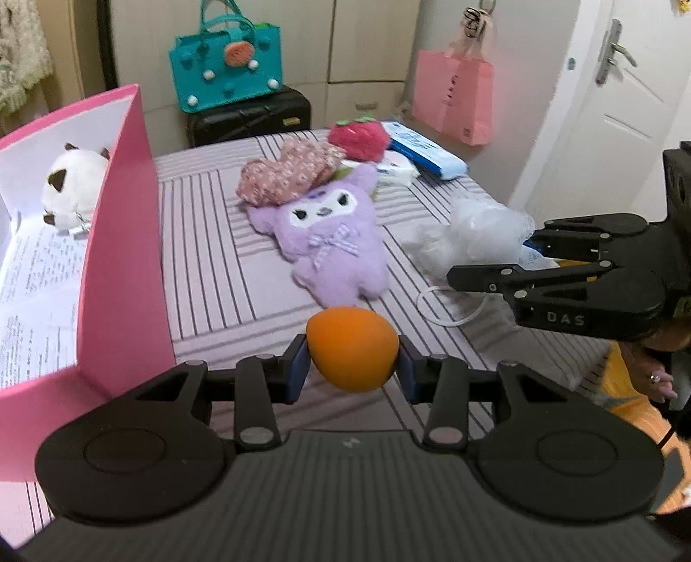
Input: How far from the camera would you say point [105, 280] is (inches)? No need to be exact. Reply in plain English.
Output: Close to 4 inches.
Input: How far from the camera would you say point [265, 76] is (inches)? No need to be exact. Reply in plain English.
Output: Close to 28 inches.
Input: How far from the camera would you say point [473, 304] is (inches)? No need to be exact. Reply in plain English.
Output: Close to 9 inches.
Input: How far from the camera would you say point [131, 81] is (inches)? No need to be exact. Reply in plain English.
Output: Close to 25 inches.
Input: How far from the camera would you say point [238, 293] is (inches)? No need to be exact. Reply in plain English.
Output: Close to 8 inches.
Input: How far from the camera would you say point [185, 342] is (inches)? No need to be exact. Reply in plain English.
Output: Close to 7 inches.
